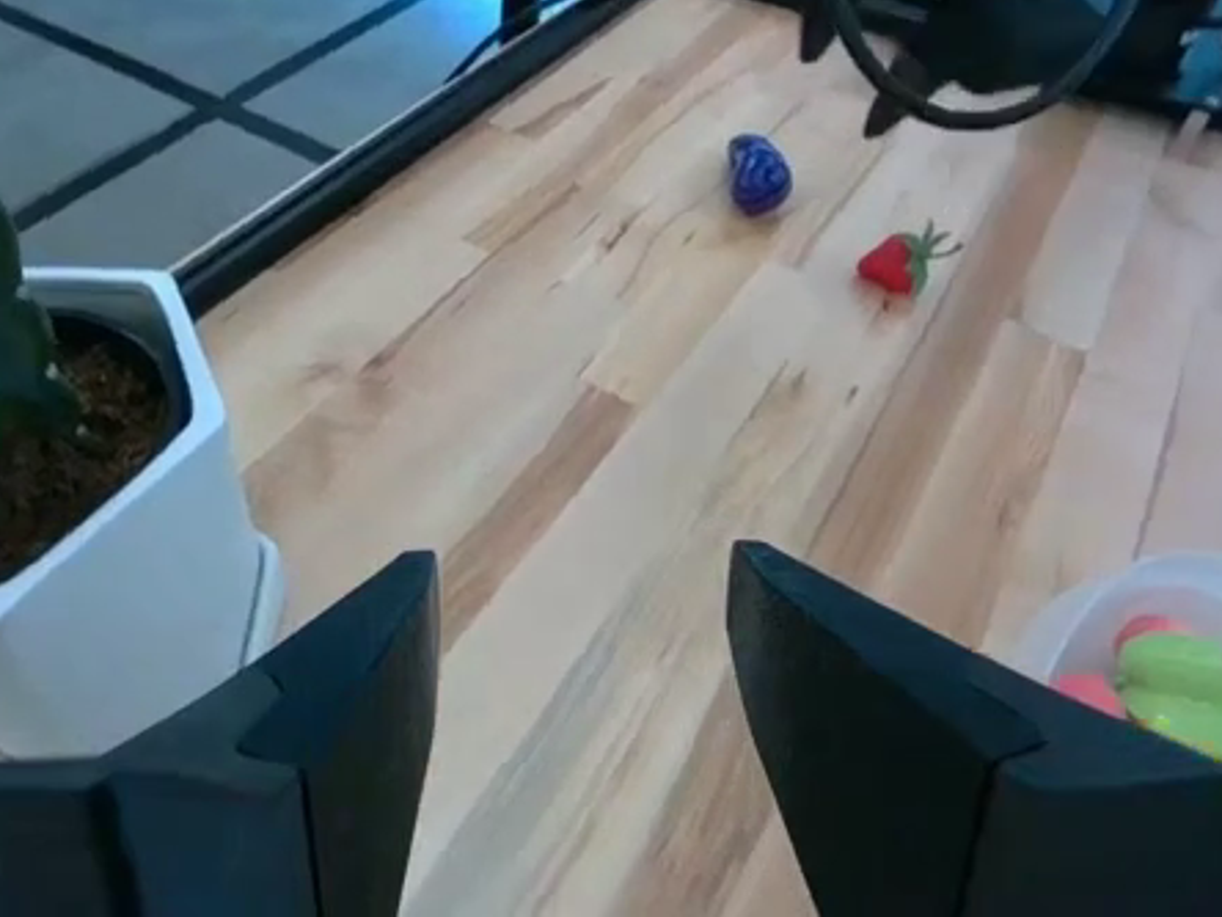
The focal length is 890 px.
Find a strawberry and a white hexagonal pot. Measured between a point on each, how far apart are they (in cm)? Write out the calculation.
Strawberry: at (893, 265), depth ≈ 50.7 cm
White hexagonal pot: at (56, 659), depth ≈ 23.6 cm
Gap in the image plane ≈ 37.7 cm
Depth gap = 50.7 - 23.6 = 27.1 cm
Distance = √(gap in the image plane² + depth gap²) = √(37.7² + 27.1²) = 46.4 cm
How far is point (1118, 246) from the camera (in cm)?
55.1
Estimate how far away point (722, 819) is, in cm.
32.0
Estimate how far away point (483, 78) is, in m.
0.64
